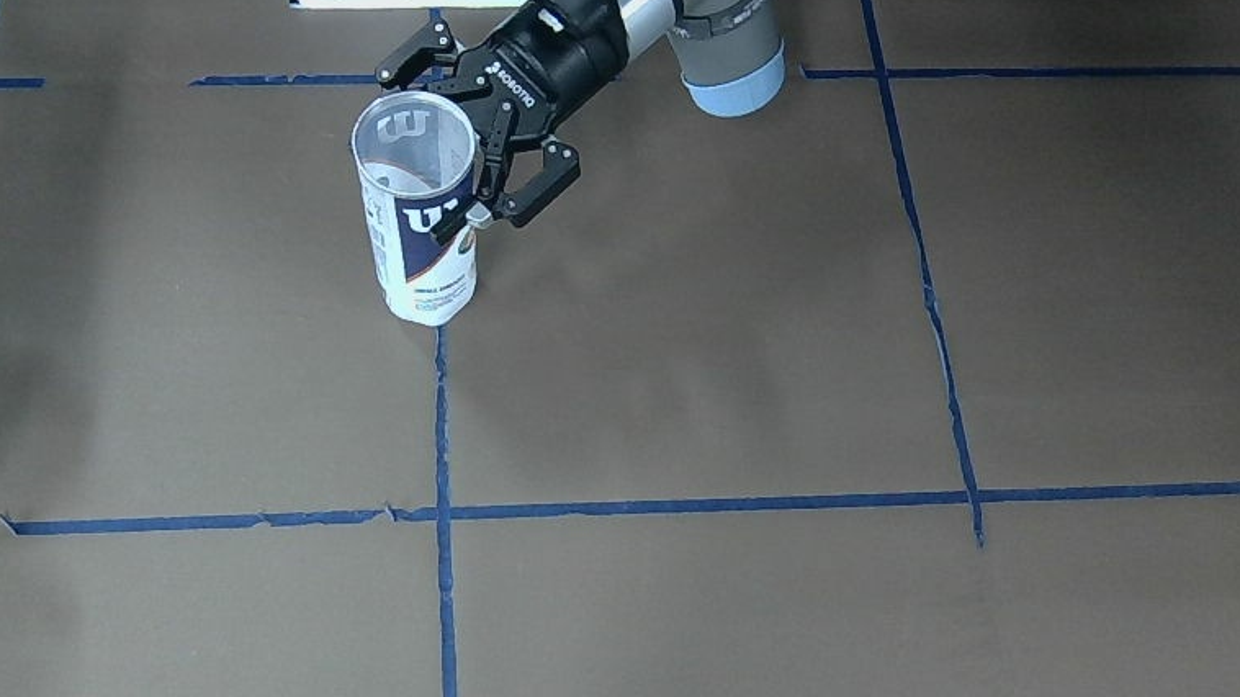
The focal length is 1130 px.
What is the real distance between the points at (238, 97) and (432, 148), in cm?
29.0
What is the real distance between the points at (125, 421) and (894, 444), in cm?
58.8
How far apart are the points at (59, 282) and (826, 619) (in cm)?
64.4
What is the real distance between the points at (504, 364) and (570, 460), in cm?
9.4
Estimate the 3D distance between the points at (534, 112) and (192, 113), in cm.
38.2
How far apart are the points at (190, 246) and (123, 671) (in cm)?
33.9
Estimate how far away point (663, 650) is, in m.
0.804
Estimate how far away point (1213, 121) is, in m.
1.015
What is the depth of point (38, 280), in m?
0.896
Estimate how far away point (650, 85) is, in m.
1.000
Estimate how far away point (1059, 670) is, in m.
0.808
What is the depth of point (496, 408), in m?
0.872
